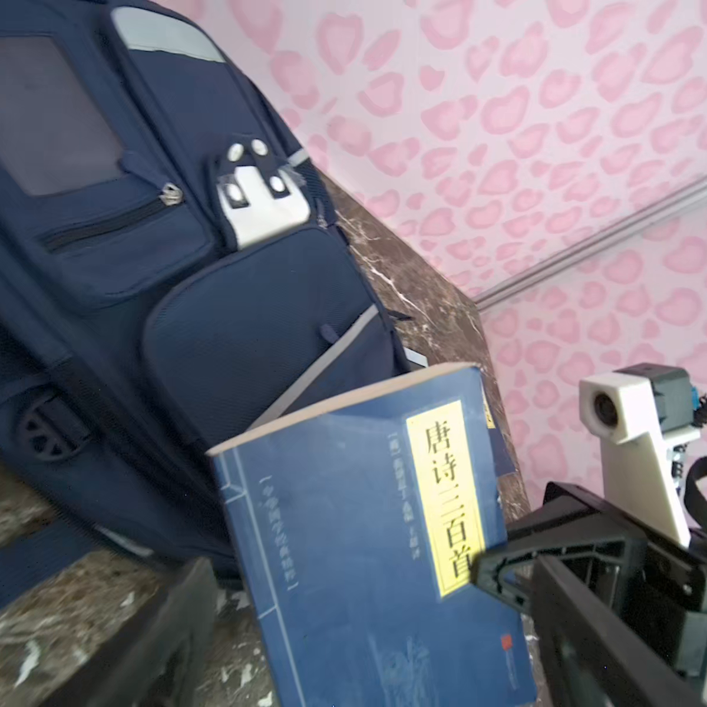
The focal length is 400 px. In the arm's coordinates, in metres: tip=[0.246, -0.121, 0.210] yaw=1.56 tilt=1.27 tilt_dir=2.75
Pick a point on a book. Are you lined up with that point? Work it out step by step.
Book: at (369, 551)
Going straight down, the gripper lands at: (51, 625)
Gap right in the image ≈ 0.078 m
Gap up in the image ≈ 0.025 m
Image right, in the arm's axes = (cos(yaw), sin(yaw)) = (cos(1.56), sin(1.56)) = (0.011, 1.000)
Image up, in the arm's axes = (-sin(yaw), cos(yaw)) = (-1.000, 0.011)
Move = gap right × image right + gap up × image up = 0.078 × (0.011, 1.000) + 0.025 × (-1.000, 0.011) = (-0.024, 0.078) m
New position = tip + move = (0.246, -0.121) + (-0.024, 0.078) = (0.222, -0.043) m
Length of the move = √((-0.024)² + 0.078²) = 0.082 m
Lined up (within 0.02 m)? 0.082 ≥ 0.02, so no
